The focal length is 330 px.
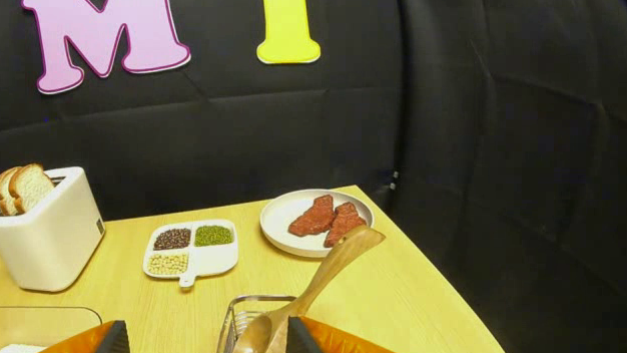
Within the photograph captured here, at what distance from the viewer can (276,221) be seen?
0.585 m

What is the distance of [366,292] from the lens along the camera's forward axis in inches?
16.65

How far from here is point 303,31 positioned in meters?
0.731

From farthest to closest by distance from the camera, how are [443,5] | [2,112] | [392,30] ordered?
[392,30] → [443,5] → [2,112]

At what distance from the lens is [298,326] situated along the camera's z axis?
5.26 inches

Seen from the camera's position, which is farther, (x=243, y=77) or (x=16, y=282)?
(x=243, y=77)

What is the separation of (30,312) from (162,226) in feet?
1.148

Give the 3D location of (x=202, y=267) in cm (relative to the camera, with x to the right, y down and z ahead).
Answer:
(-16.1, 15.8, 44.8)

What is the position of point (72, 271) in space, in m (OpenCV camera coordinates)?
(-0.369, 0.177, 0.382)

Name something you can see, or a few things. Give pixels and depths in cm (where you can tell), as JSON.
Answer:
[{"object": "wooden spoon", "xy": [306, 299], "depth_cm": 26.0}, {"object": "clear box", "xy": [16, 336]}, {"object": "toaster", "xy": [48, 236], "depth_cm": 33.6}, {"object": "plate", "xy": [283, 226], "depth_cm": 57.6}]

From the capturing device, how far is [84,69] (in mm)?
518

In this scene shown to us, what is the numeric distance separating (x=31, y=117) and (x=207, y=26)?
468 millimetres

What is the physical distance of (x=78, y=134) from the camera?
1.836ft

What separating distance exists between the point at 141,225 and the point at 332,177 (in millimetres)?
533

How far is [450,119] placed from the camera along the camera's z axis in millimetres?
827

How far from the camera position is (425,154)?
91.1 centimetres

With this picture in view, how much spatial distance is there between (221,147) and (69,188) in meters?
0.378

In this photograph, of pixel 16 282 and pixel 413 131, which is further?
pixel 413 131
